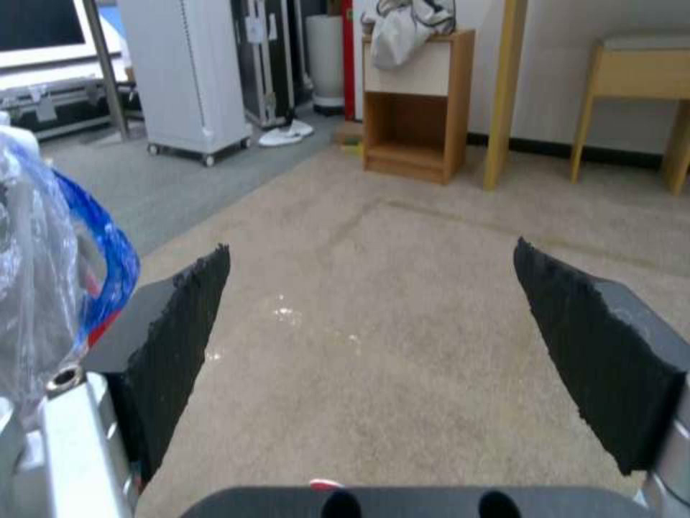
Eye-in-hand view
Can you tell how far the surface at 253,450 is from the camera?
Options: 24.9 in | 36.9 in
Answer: 24.9 in
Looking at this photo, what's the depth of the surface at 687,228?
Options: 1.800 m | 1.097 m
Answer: 1.097 m
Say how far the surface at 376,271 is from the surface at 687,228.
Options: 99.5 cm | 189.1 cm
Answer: 99.5 cm
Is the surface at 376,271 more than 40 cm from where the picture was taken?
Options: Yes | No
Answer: Yes
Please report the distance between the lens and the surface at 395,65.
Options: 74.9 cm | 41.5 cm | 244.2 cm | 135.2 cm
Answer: 135.2 cm
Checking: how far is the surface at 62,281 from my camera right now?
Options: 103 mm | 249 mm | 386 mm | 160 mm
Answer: 249 mm
